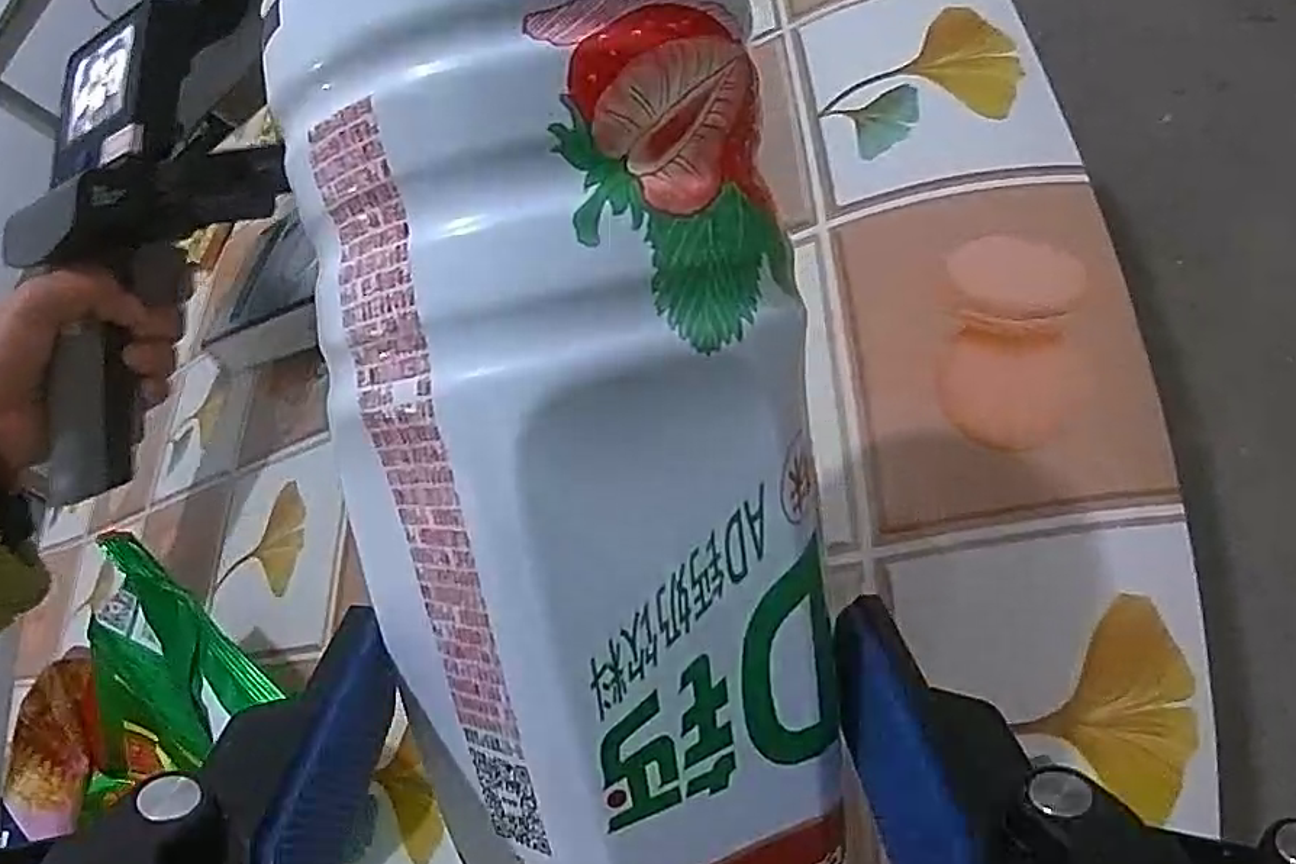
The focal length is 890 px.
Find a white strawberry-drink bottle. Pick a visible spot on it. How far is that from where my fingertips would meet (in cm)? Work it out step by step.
Where the fingertips would meet: at (616, 648), depth ≈ 12.9 cm
White strawberry-drink bottle: at (561, 376), depth ≈ 8.6 cm
Ahead = object depth - fingertip depth = 8.6 - 12.9 = -4.3 cm
Right of the fingertips ≈ -0.6 cm
Down from the fingertips ≈ -3.9 cm
Total distance = √(ahead² + right² + down²) = √((-4.3)² + (-0.6)² + (-3.9)²) = 5.8 cm
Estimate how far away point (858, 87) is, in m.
0.262
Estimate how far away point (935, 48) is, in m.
0.252
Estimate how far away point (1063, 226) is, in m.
0.210
